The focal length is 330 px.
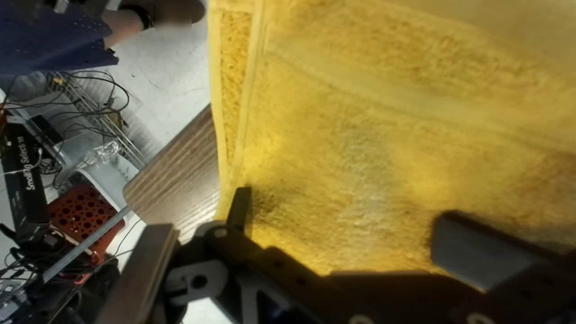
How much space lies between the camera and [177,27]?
3.371ft

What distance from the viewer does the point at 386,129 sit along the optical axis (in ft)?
0.42

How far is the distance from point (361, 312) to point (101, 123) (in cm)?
143.3

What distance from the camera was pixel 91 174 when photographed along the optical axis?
121.8 centimetres

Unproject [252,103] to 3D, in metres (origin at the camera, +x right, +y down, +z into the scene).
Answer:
(-0.015, -0.025, 0.136)

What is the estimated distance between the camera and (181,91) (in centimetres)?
117.5

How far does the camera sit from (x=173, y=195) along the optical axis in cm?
23.0

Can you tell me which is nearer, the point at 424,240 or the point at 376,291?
the point at 376,291

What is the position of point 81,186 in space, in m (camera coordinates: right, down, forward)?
(-0.763, 0.087, 1.221)

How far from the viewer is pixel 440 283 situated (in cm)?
9.1

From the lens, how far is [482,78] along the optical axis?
11.5cm

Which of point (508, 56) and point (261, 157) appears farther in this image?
point (261, 157)

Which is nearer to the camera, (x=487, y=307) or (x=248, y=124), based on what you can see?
(x=487, y=307)

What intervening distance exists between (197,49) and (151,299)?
1065 mm

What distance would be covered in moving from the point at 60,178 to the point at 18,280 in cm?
36.4

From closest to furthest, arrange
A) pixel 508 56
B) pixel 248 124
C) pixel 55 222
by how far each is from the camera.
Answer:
pixel 508 56 < pixel 248 124 < pixel 55 222

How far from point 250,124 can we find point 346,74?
0.04m

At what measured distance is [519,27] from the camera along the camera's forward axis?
0.352 feet

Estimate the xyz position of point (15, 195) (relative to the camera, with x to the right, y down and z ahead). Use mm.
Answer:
(-835, 98, 1012)

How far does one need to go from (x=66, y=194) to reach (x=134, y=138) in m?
0.36

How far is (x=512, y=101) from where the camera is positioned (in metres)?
0.12

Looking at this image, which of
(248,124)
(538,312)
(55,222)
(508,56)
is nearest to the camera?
(538,312)

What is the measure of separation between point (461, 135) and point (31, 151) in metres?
1.32
